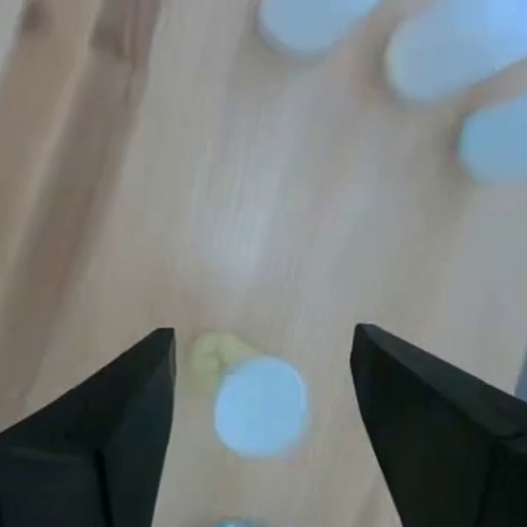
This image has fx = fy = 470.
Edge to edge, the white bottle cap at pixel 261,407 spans 2.4 cm.
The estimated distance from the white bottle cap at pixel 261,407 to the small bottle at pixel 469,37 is 13.5 cm.
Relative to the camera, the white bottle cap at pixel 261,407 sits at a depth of 12.3 cm.
